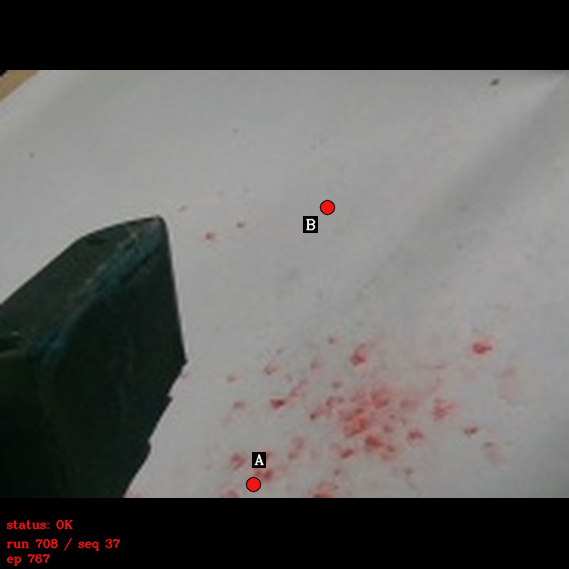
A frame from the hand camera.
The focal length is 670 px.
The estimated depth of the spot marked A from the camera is 16.7 centimetres.
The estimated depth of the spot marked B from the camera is 21.4 centimetres.
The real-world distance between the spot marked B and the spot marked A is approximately 9.0 centimetres.
